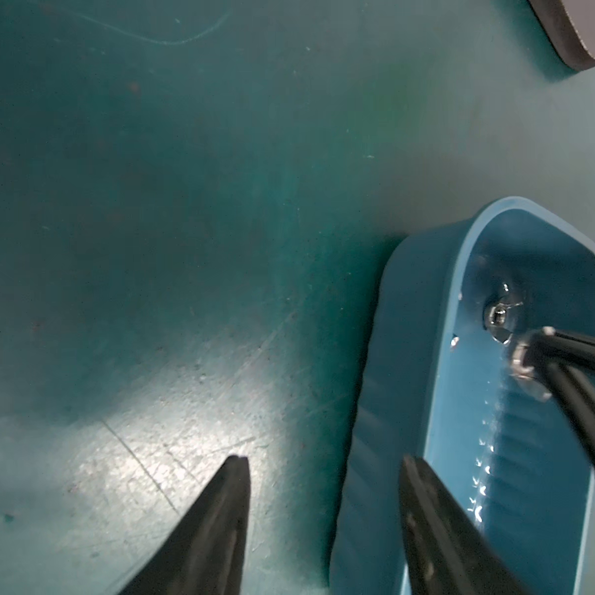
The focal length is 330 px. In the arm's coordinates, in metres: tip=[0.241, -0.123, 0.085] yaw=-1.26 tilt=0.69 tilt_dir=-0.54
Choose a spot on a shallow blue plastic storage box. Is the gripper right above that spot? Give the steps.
Shallow blue plastic storage box: pixel (468, 412)
Where the gripper would land: (246, 398)
Gap right in the picture ≈ 0.164 m
Gap up in the picture ≈ -0.040 m
Picture right, in the arm's axes = (cos(yaw), sin(yaw)) = (cos(-1.26), sin(-1.26)) = (0.306, -0.952)
Picture up, in the arm's axes = (-sin(yaw), cos(yaw)) = (0.952, 0.306)
Move = gap right · picture right + gap up · picture up = 0.164 · (0.306, -0.952) + (-0.040) · (0.952, 0.306) = (0.012, -0.168) m
New position = tip + move = (0.241, -0.123) + (0.012, -0.168) = (0.253, -0.291) m
Distance to move = √(0.012² + (-0.168)²) = 0.168 m
Lined up (within 0.02 m)? 0.168 ≥ 0.02, so no
